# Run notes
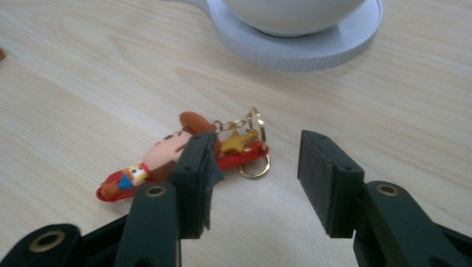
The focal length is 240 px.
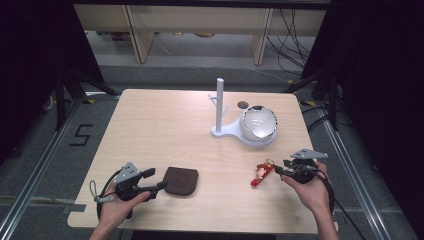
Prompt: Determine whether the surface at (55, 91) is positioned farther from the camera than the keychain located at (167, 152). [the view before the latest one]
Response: Yes

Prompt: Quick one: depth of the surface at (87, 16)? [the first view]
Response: Roughly 25.5 cm from the viewpoint.

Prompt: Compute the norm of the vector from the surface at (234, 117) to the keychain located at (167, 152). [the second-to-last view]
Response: Roughly 6.9 cm.

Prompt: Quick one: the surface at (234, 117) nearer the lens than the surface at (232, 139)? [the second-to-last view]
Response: No

